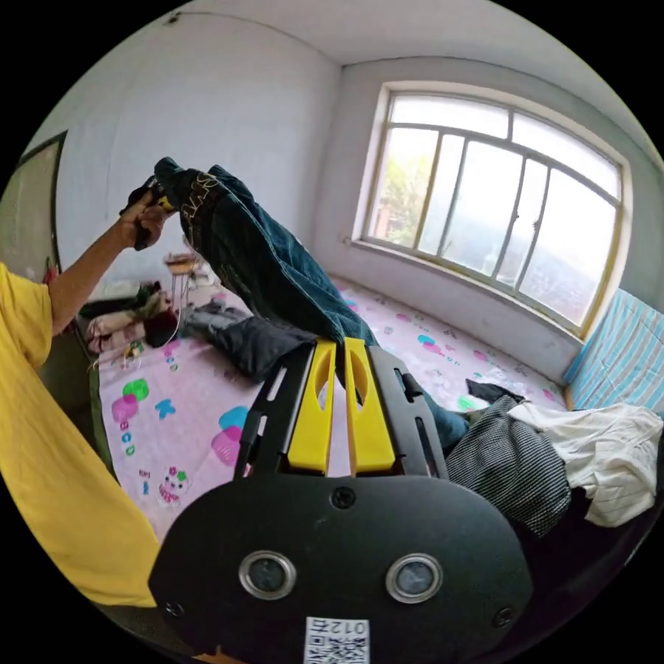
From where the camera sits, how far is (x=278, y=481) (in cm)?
4.6

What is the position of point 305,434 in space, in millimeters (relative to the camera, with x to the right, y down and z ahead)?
(-9, 35, 66)

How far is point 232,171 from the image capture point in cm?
137.8

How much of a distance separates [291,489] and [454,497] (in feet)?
0.14

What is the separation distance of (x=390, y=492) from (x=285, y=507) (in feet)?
0.09

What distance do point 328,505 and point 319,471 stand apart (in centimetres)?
1.6

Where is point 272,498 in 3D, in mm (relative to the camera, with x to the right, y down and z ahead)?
(-16, 43, 42)

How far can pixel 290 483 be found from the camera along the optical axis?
4.6cm

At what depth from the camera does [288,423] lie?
70 mm

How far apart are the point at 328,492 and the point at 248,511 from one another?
0.02m

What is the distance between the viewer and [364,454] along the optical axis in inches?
2.35

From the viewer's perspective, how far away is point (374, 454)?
0.195 feet

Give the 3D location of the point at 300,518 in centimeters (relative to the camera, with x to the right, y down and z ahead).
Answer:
(-0.8, 4.5, 3.8)

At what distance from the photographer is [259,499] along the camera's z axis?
0.04 m

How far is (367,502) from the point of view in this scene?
0.136 ft

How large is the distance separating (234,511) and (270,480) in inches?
0.53

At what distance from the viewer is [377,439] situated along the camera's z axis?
6.4 centimetres
